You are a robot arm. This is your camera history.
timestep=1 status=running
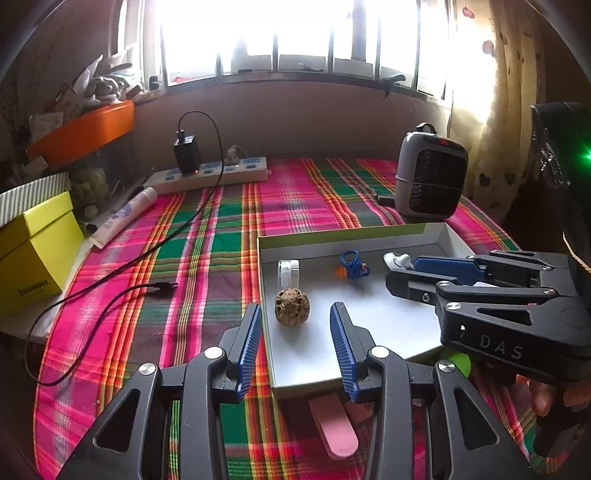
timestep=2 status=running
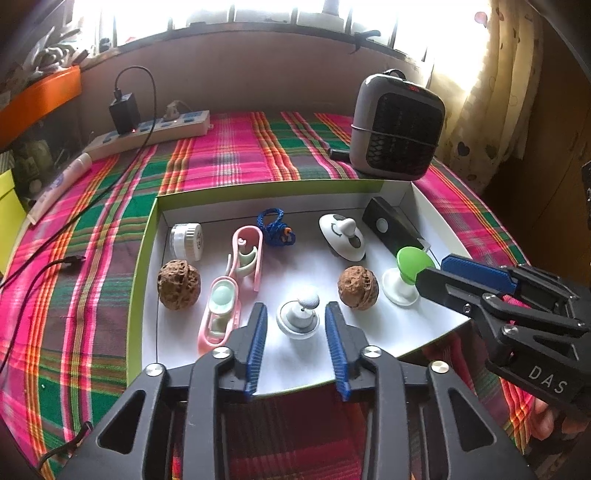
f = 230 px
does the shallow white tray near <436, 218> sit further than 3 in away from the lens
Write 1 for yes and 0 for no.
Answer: 1
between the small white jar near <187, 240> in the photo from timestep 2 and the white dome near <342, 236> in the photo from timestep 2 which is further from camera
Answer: the white dome
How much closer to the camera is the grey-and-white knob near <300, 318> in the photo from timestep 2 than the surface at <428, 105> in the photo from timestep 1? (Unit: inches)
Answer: 15.6 in
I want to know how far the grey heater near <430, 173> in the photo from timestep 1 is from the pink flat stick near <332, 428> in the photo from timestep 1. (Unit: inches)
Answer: approx. 12.6 in
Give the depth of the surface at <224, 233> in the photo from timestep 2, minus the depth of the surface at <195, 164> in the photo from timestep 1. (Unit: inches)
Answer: -8.1 in
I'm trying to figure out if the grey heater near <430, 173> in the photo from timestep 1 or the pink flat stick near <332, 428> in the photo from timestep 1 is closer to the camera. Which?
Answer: the pink flat stick
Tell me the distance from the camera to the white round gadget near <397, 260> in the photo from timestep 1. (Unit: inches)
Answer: approx. 8.5 in
